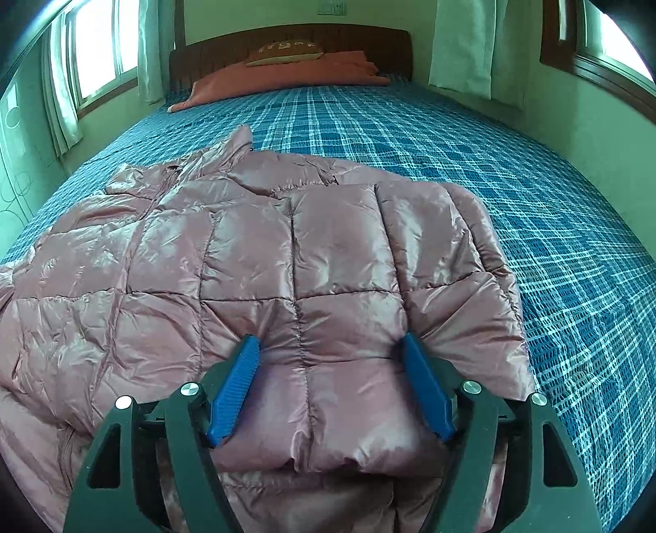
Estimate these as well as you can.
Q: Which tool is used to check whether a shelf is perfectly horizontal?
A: A spirit level
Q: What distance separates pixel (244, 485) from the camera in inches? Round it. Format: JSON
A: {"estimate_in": 3}
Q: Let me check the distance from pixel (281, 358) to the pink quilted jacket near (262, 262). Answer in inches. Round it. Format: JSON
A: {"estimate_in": 2}
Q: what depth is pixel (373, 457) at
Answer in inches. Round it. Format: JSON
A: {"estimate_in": 3}
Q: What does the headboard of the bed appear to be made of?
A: The headboard appears to be made of wood.
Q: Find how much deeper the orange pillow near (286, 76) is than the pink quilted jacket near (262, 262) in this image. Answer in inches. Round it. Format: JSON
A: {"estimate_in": 30}
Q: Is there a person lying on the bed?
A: No, there is no person lying on the bed.
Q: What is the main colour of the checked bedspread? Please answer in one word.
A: Blue
